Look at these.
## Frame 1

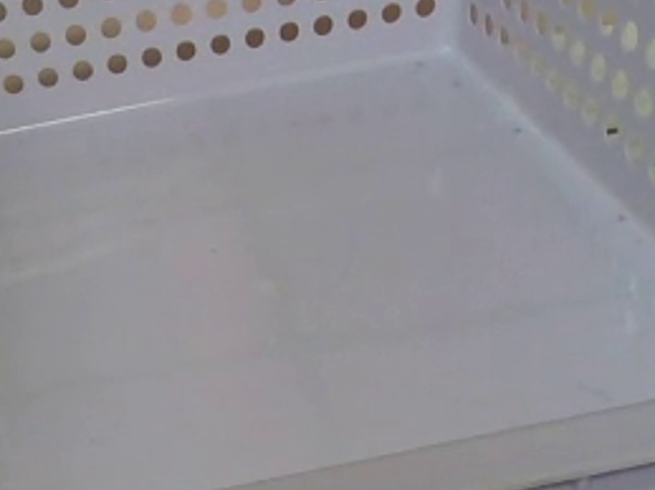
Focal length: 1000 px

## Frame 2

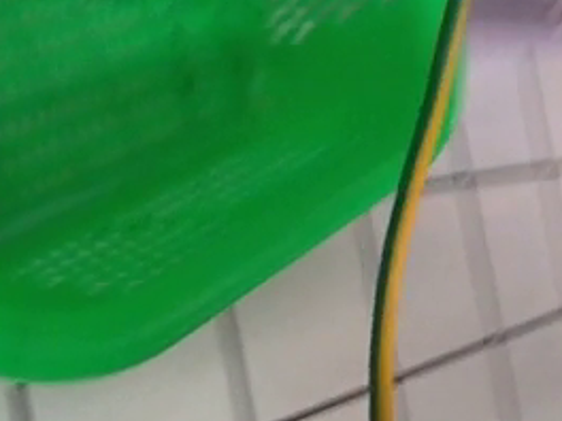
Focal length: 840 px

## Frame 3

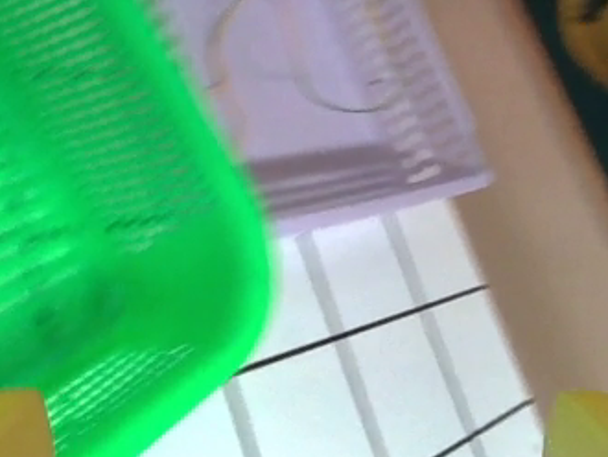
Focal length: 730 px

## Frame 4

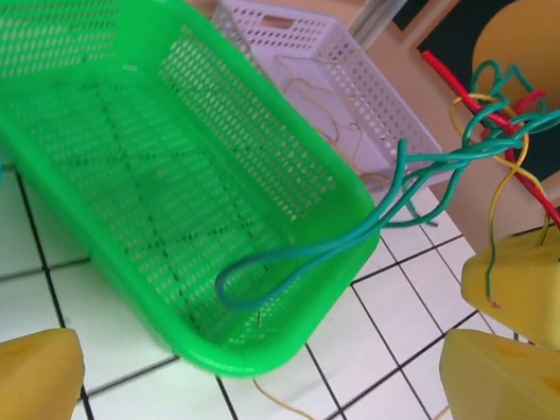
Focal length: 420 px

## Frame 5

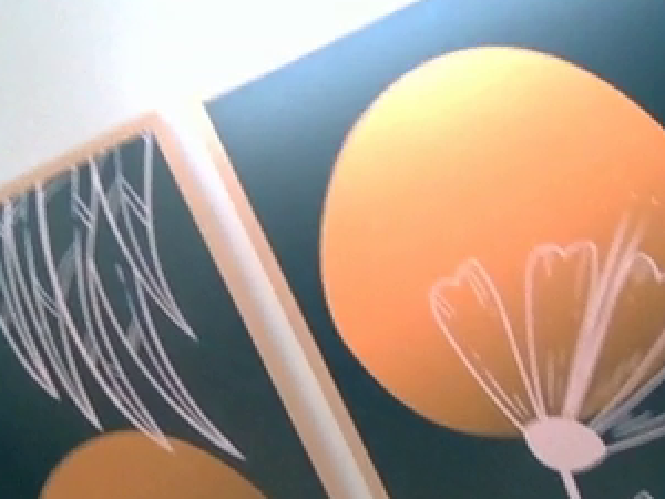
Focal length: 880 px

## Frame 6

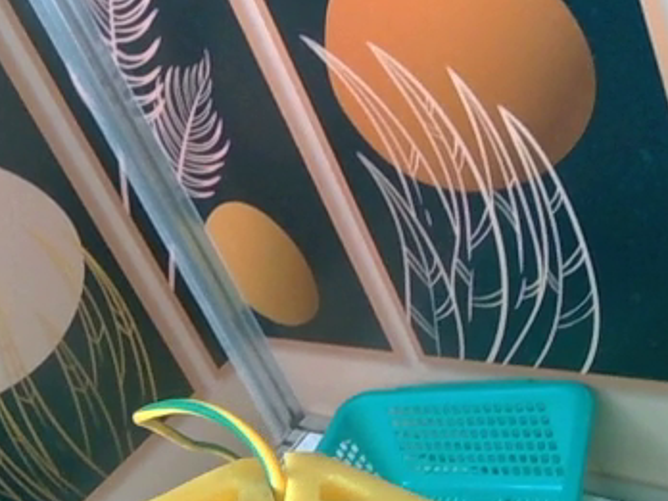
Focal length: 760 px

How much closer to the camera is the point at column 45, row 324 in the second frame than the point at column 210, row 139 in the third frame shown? 135 mm
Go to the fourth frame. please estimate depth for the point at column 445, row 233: ~663 mm
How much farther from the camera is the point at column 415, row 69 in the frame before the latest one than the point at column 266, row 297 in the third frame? 230 mm
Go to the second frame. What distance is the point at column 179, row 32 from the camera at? ~380 mm
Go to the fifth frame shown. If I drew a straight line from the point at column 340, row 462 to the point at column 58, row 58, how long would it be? ~344 mm
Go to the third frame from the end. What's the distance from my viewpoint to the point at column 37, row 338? ~83 mm
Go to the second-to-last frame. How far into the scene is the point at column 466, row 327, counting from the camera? ~597 mm
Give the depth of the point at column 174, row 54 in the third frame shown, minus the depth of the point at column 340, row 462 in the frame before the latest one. -284 mm
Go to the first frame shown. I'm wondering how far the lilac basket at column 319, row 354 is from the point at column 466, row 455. ~146 mm
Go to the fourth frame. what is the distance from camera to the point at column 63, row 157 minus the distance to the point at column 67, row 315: ~67 mm
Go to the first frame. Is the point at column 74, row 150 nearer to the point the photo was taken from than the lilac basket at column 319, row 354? no
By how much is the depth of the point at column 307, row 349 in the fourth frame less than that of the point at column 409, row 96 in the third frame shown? 181 mm
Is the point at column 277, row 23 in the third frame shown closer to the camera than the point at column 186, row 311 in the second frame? no
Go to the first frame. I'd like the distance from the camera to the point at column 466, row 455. ~140 mm
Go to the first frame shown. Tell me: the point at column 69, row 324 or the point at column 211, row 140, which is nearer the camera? the point at column 69, row 324
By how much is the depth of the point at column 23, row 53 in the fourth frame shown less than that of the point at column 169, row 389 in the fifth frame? 293 mm
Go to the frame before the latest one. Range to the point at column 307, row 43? ~597 mm
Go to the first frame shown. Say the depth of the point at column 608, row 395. ~267 mm
